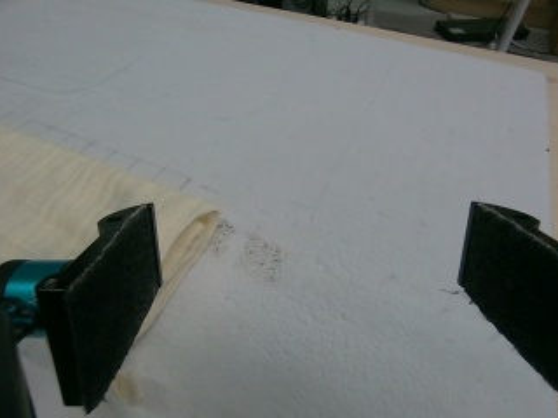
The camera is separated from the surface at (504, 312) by 84 mm.
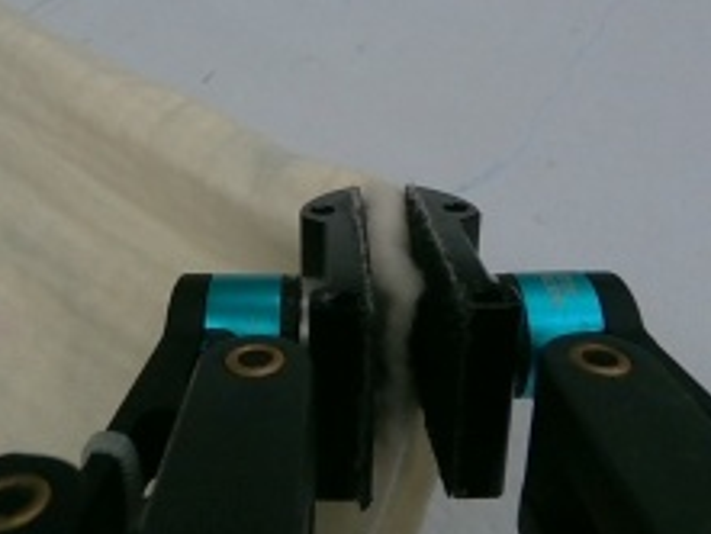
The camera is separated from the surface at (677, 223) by 154 mm.
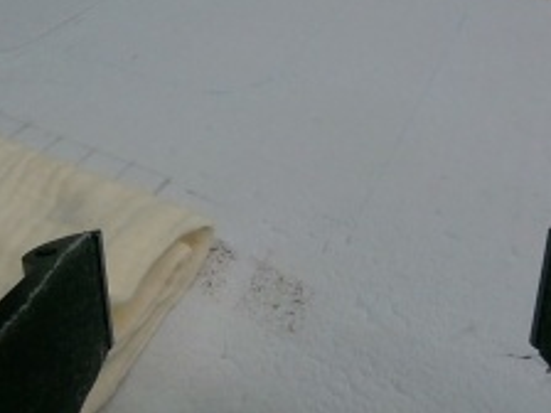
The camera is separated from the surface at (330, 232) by 200 mm.
